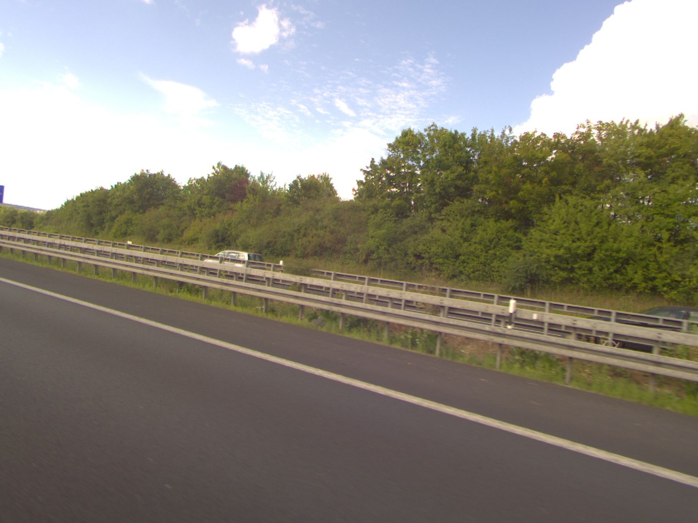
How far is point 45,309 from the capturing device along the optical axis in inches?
333

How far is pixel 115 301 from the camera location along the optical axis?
10658 mm

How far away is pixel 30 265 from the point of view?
18.0 metres

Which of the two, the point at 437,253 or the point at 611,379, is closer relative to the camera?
the point at 611,379

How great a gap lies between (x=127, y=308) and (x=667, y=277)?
2769 centimetres

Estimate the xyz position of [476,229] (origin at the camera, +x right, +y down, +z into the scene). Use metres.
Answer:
(9.93, -2.43, 33.44)

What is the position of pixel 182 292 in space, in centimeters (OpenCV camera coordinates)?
(-548, 99, 1426)

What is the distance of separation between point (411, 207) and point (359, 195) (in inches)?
210

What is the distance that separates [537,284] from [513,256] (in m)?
2.53

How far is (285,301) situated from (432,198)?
1030 inches

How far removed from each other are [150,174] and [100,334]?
238 ft

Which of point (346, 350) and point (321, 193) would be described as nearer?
point (346, 350)

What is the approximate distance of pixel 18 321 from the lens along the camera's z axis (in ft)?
23.2

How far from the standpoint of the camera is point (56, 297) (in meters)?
10.3

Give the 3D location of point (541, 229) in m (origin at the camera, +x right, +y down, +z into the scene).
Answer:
(13.54, -2.18, 30.03)

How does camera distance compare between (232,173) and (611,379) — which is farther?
(232,173)

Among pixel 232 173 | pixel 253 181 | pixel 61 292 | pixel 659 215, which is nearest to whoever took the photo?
pixel 61 292

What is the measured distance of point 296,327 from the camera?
10164 millimetres

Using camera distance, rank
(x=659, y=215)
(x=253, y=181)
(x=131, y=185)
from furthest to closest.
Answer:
(x=131, y=185), (x=253, y=181), (x=659, y=215)

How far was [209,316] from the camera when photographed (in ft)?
33.8

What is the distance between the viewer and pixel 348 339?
31.0 ft

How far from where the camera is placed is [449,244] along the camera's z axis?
32.5 m

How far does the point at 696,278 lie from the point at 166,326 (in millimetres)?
26931
